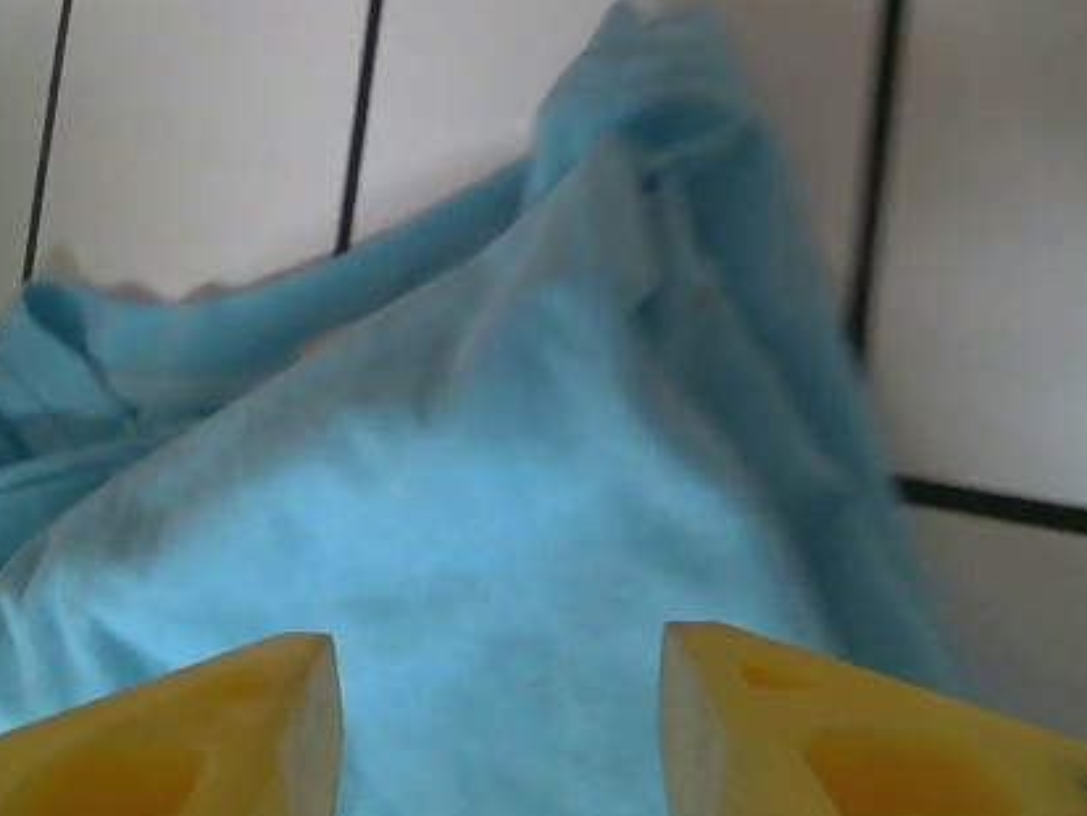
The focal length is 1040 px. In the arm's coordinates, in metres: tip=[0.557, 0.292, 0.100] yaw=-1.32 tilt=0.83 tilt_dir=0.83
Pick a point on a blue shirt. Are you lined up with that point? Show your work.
Blue shirt: at (425, 554)
Spot straight below the gripper: (681, 628)
Gap right in the image ≈ -0.034 m
Gap up in the image ≈ 0.010 m
Image right, in the arm's axes = (cos(yaw), sin(yaw)) = (cos(-1.32), sin(-1.32)) = (0.248, -0.969)
Image up, in the arm's axes = (-sin(yaw), cos(yaw)) = (0.969, 0.248)
Move = gap right * image right + gap up * image up = -0.034 * (0.248, -0.969) + 0.010 * (0.969, 0.248) = (0.001, 0.035) m
New position = tip + move = (0.557, 0.292) + (0.001, 0.035) = (0.558, 0.327) m
Distance to move = sqrt(0.001^2 + 0.035^2) = 0.035 m
Lined up (within 0.02 m)? 0.035 >= 0.02, so no
